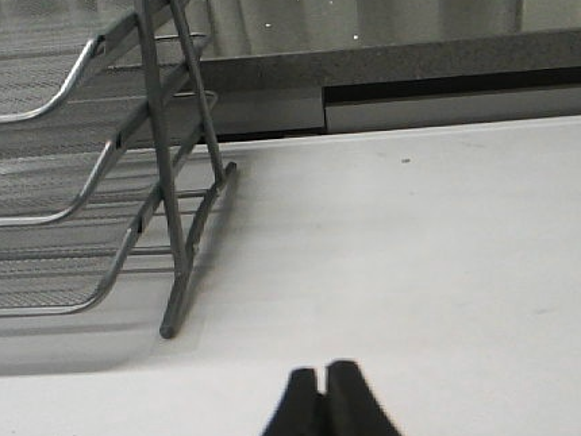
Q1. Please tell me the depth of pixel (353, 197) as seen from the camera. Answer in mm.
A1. About 603mm

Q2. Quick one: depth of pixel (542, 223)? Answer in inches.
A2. About 20.6in

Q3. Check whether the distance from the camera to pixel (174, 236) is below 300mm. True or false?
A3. False

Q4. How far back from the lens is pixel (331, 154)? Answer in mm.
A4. About 694mm

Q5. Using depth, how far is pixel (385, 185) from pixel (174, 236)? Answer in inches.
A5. About 8.9in

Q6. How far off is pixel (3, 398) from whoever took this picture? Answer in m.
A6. About 0.411m

